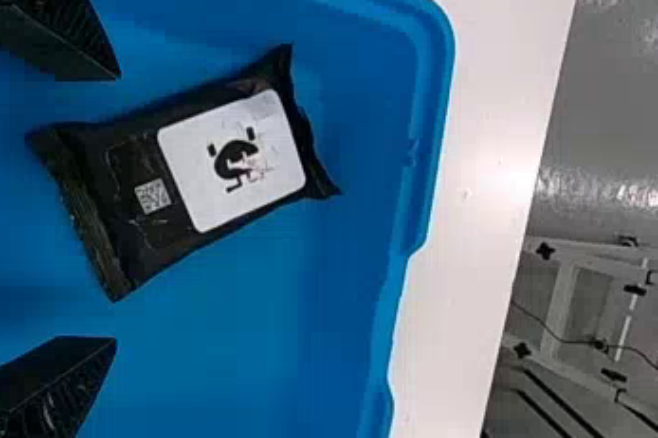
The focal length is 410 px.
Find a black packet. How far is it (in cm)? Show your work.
Position in the image: (158, 171)
Edge pixels: (72, 218), (299, 108)
Size in the image = √((299 − 72)² + (218 − 108)²) = 252 px
True size ≈ 12.9 cm
Depth = focal length × true size / size in the image = 410 × 12.9 / 252 = 21.0 cm
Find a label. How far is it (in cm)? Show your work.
Position in the image: (228, 148)
Edge pixels: (177, 183), (293, 136)
Size in the image = √((293 − 177)² + (183 − 136)²) = 125 px
True size ≈ 6.5 cm
Depth = focal length × true size / size in the image = 410 × 6.5 / 125 = 21.3 cm
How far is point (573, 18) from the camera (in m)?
1.442
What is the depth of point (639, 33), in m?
1.582
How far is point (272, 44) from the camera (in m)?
0.220
